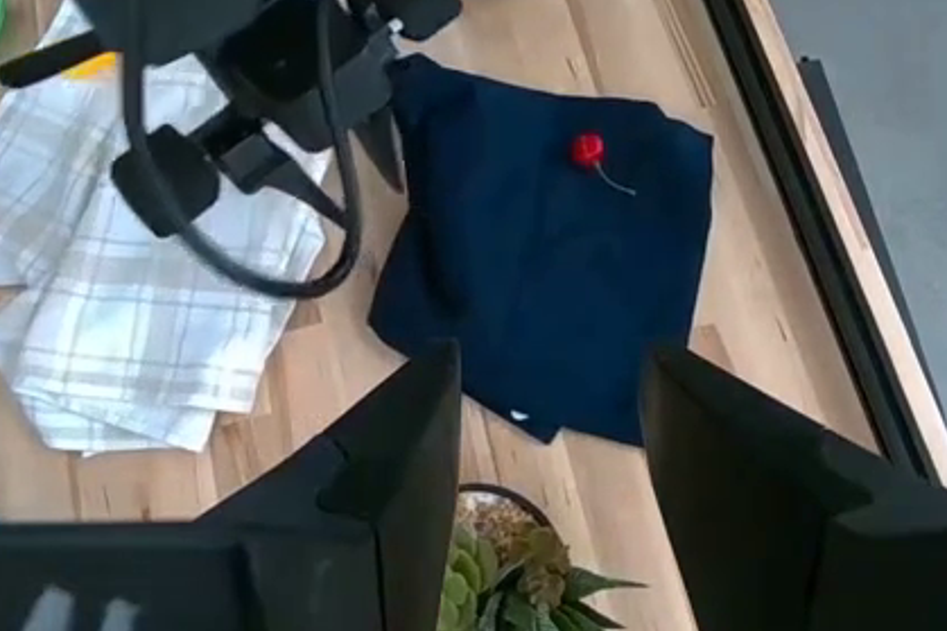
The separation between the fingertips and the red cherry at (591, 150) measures 397 mm.
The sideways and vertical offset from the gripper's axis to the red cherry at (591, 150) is 55 mm right and 61 mm down.
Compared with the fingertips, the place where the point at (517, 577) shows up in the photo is lower.
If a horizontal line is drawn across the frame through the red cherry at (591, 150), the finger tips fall below it.
